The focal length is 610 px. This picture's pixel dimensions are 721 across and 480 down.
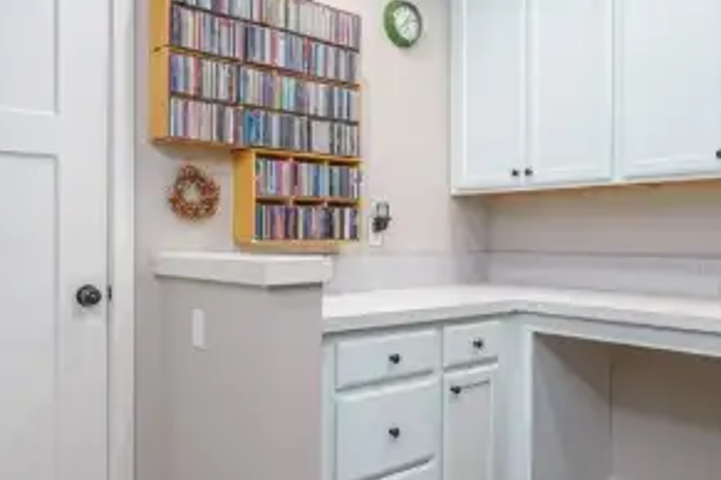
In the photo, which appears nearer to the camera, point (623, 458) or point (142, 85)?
point (142, 85)

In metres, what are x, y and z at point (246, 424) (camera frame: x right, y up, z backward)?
(-0.29, -0.49, -1.65)

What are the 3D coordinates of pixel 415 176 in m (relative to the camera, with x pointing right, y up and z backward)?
(0.26, 0.30, -2.84)

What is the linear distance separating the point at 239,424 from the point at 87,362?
0.62 metres

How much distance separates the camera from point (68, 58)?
1933 mm

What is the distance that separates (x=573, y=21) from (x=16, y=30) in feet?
6.51

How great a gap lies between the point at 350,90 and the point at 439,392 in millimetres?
1227

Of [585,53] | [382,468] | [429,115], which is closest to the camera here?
[382,468]

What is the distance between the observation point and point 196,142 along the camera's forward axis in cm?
208

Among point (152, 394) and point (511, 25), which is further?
point (511, 25)

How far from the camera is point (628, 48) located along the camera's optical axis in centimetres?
224

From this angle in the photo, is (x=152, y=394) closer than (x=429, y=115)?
Yes

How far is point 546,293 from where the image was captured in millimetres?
2576

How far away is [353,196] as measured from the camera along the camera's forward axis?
2.50 m

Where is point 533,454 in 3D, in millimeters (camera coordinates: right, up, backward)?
(652, -792, -2261)

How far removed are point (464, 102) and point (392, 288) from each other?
3.14 ft

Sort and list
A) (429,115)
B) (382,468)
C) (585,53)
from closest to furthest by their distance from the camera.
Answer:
1. (382,468)
2. (585,53)
3. (429,115)

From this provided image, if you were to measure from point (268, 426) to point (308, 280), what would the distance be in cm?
38

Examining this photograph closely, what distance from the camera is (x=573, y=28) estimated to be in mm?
2423

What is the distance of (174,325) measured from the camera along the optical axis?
6.52 ft

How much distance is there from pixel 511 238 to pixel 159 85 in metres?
1.87

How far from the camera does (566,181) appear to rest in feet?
8.10

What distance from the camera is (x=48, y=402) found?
191 centimetres
